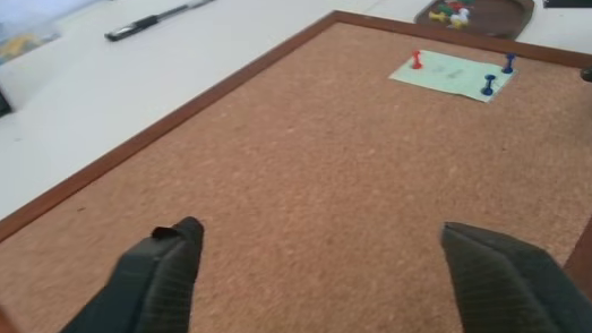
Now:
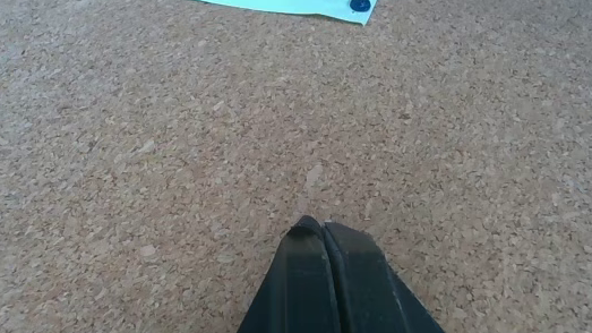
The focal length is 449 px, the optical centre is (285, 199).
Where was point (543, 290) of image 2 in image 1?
[558, 223]
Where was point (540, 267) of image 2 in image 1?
[559, 215]
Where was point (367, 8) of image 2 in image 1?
[490, 93]
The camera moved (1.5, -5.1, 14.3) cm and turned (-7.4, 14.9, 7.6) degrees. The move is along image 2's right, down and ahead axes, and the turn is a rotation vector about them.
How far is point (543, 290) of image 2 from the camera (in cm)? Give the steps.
In image 1: (558, 223)
Lens distortion: small
With the camera's turn undone = (558, 223) rotated by (7.4, -14.9, -7.6) degrees = (415, 140)
Disparity in y = 140 − 290 = -150 px
Pixels from centre = 140 − 199 = -59 px
Depth = (focal length × move down − pixels from centre × move ahead) / disparity = (449 × (-5.1) − (-59) × 14.3) / (-150) = (-2289.9 − (-843.7)) / (-150) = -1446.2 / (-150) = 9.6 cm
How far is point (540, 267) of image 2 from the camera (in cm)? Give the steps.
In image 1: (559, 215)
Lens distortion: small
With the camera's turn undone = (559, 215) rotated by (7.4, -14.9, -7.6) degrees = (416, 133)
Disparity in y = 133 − 267 = -134 px
Pixels from centre = 133 − 199 = -66 px
Depth = (focal length × move down − pixels from centre × move ahead) / disparity = (449 × (-5.1) − (-66) × 14.3) / (-134) = (-2289.9 − (-943.8)) / (-134) = -1346.1 / (-134) = 10.0 cm
